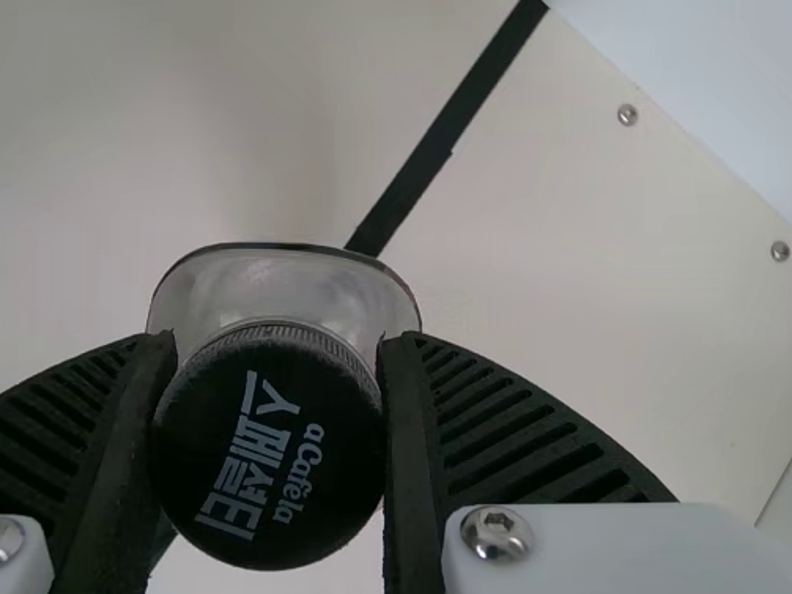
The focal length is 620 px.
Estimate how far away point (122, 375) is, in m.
0.10
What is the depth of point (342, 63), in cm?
34.7
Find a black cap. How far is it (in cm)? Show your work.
Pixel: (266, 434)
Endpoints: (268, 322), (268, 569)
Apparent span = 569 - 322 = 247 px
Actual span ~ 3.9 cm
Distance = focal length * actual span / apparent span = 620 * 3.9 / 247 = 9.8 cm
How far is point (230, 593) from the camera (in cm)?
32.6
